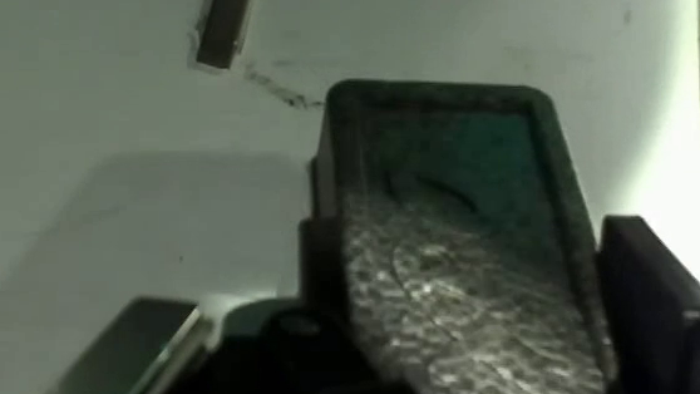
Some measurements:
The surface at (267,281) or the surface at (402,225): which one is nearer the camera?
The surface at (402,225) is nearer the lens.
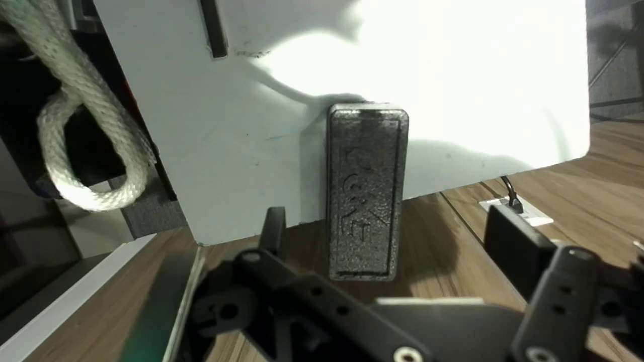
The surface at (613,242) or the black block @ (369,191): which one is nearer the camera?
The black block @ (369,191) is nearer the lens.
